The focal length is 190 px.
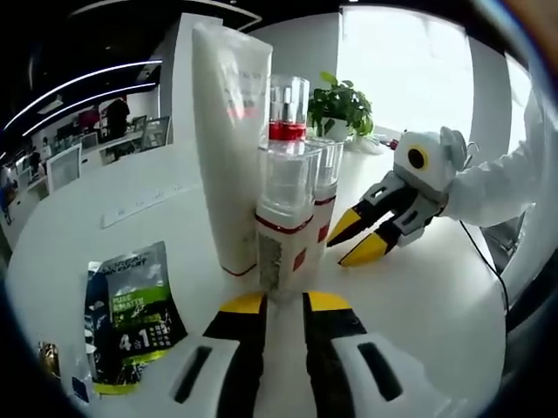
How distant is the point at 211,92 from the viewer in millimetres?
64

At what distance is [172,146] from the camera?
2.195ft

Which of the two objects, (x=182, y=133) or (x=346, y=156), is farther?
(x=182, y=133)

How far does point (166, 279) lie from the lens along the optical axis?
0.142m

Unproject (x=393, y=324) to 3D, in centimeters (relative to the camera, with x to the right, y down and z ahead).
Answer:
(9.8, 10.1, 11.5)

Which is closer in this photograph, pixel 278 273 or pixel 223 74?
pixel 223 74

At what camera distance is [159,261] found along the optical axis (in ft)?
0.522

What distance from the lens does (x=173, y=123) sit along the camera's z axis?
2.019 m

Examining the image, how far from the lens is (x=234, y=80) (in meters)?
0.070

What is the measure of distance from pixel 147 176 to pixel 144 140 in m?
1.779

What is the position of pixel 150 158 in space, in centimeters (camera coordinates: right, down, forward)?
(-47.3, -18.1, 51.8)

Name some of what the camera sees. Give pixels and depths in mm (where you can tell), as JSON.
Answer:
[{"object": "tall white tube", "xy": [231, 148], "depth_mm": 82}, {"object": "white table", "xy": [436, 296]}, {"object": "twin", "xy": [324, 192], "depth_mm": 123}, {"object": "red-collared bottle", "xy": [288, 109], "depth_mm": 121}, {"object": "potted plant", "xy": [340, 104], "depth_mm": 677}]

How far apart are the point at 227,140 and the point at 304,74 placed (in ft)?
8.859

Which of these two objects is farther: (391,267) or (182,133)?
(182,133)

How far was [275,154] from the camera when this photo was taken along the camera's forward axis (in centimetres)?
8.7

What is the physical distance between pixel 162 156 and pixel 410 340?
74.9 centimetres

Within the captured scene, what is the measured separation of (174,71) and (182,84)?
23.8cm

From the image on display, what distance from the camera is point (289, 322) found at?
12.4cm
